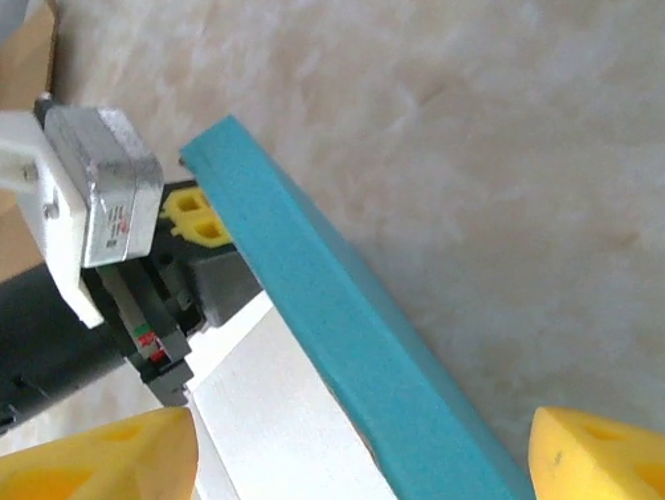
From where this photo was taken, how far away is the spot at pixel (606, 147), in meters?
About 0.249 meters

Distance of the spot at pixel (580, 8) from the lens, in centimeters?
About 26.8 centimeters

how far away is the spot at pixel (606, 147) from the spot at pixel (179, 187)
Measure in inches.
About 8.2 inches

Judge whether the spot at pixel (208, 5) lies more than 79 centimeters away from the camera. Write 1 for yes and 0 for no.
0

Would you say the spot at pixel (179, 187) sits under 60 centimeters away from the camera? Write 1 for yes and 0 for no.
1

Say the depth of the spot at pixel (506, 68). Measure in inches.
About 11.3 inches

